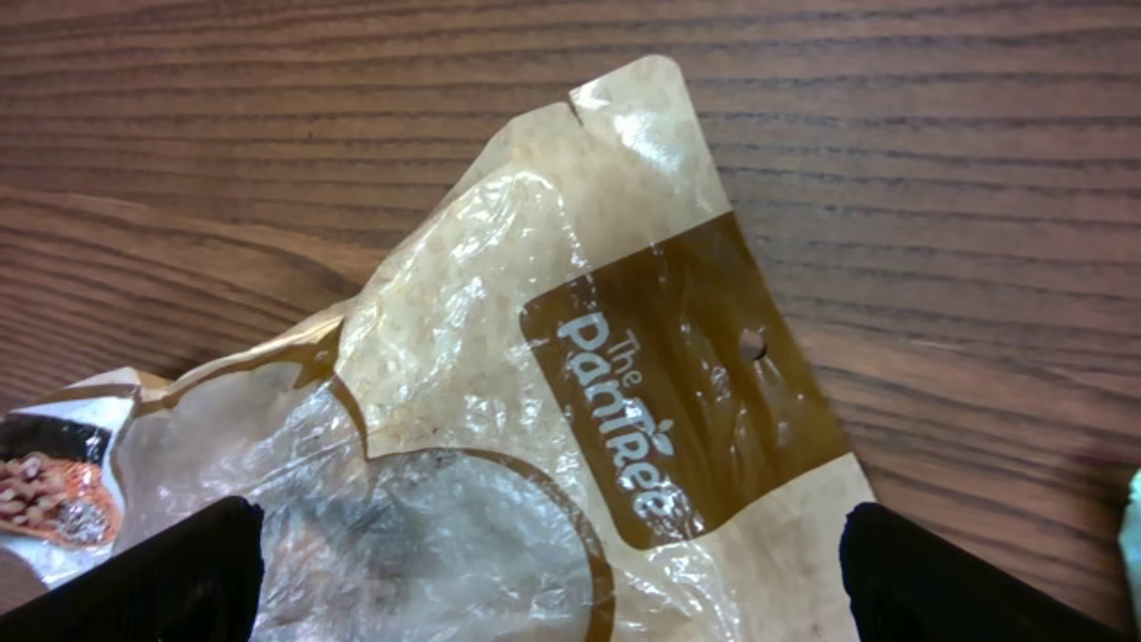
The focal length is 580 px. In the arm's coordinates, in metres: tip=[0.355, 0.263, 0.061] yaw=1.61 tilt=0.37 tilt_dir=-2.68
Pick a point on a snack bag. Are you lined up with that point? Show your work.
Snack bag: at (528, 443)
Spot straight below the gripper: (604, 421)
Offset right in the picture ≈ -0.017 m
Offset up in the picture ≈ 0.000 m
Picture right, in the arm's axes = (cos(yaw), sin(yaw)) = (cos(1.61), sin(1.61)) = (-0.039, 0.999)
Picture up, in the arm's axes = (-sin(yaw), cos(yaw)) = (-0.999, -0.039)
Move = offset right × picture right + offset up × picture up = -0.017 × (-0.039, 0.999) + 0.000 × (-0.999, -0.039) = (0.001, -0.017) m
Target = tip + move = (0.355, 0.263) + (0.001, -0.017) = (0.356, 0.246) m
Length of the move = √(0.001² + (-0.017)²) = 0.017 m
Lined up (within 0.02 m)? 0.017 < 0.02, so yes
